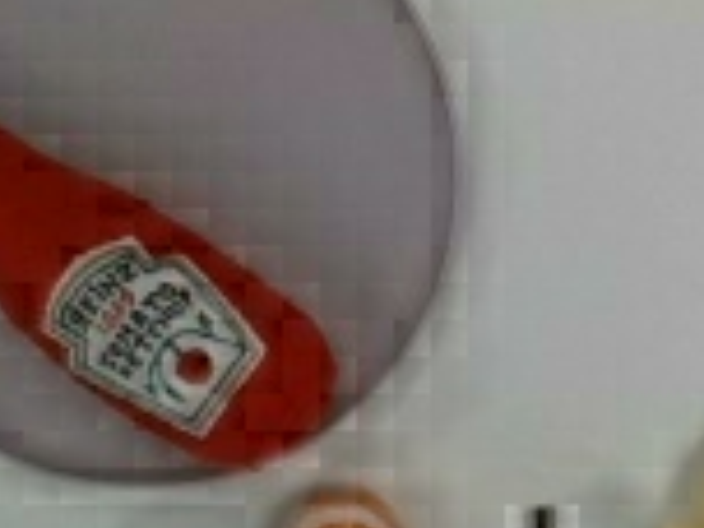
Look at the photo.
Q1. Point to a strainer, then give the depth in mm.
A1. Strainer not found.

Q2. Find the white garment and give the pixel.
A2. White garment not found.

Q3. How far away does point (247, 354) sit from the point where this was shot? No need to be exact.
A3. About 522 millimetres.

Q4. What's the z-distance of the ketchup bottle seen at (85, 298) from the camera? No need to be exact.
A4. About 524 millimetres.

